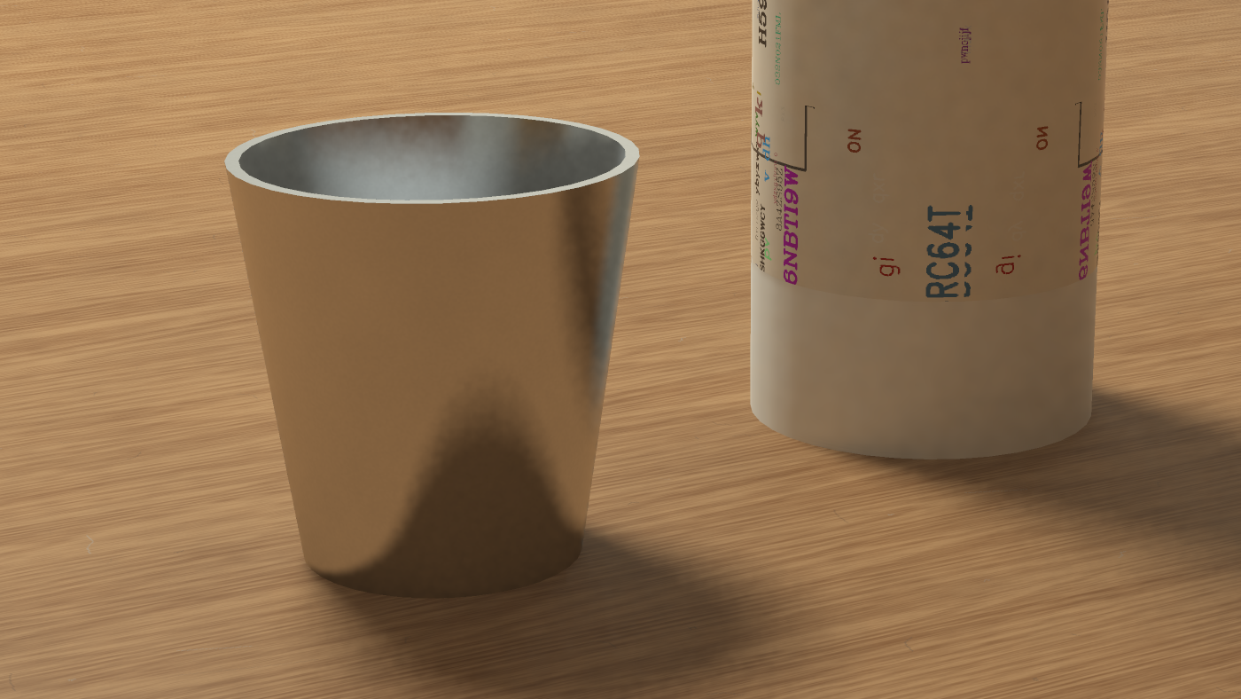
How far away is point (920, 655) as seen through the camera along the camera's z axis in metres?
0.589

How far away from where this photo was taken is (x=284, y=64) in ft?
3.956

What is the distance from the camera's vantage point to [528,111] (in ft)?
3.644

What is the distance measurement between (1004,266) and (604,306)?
0.125 metres

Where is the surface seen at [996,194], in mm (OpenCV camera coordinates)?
(90, -37, 691)

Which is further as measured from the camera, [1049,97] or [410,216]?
[1049,97]

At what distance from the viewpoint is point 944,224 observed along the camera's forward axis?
2.269ft

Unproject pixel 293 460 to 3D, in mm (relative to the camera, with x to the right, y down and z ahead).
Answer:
(-71, 24, 628)

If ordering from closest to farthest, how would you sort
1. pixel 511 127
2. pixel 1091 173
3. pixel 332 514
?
pixel 332 514, pixel 511 127, pixel 1091 173

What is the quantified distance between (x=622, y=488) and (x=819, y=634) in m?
0.101

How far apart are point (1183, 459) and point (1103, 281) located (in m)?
0.167

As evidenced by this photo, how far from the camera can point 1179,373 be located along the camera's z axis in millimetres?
776

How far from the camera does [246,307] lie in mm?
845

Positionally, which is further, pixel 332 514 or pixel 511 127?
pixel 511 127

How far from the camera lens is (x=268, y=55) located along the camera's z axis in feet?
4.019

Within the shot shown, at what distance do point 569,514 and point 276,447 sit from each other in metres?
0.117

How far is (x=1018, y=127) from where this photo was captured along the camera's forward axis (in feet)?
2.259

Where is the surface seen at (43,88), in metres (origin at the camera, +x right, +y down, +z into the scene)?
(-0.231, -0.105, 1.160)

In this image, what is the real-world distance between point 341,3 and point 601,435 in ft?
2.157

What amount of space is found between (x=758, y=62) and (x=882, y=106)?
1.69 inches

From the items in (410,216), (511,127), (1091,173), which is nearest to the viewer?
(410,216)

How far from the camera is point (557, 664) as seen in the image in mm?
586
